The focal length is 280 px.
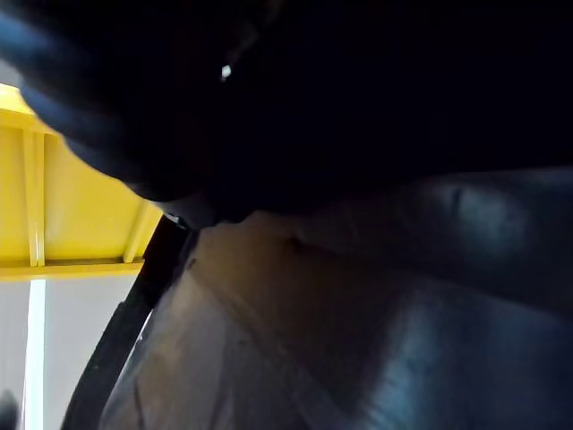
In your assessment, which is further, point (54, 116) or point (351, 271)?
point (351, 271)

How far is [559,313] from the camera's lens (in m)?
0.065

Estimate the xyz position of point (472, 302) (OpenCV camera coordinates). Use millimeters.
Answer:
(52, 19, 74)

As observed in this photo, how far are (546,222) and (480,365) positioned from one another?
0.173ft

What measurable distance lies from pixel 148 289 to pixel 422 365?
0.142 metres

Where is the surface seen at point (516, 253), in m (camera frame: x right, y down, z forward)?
(0.085, 0.009, 0.098)

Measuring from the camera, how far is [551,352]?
6.8 centimetres

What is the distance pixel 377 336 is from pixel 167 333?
4.73 inches

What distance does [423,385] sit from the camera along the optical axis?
0.309ft

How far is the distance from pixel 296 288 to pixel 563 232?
0.088 m

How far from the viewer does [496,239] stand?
102mm

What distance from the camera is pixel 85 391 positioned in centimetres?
15.0

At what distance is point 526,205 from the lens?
10.0 centimetres

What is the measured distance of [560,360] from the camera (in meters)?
0.071

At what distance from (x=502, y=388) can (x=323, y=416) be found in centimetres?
7.0

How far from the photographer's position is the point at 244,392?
0.473 ft

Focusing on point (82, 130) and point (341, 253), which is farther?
point (341, 253)

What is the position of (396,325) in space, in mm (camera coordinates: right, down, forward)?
(39, 31, 89)

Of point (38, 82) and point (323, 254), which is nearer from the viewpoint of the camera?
point (38, 82)

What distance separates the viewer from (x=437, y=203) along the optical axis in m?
0.111
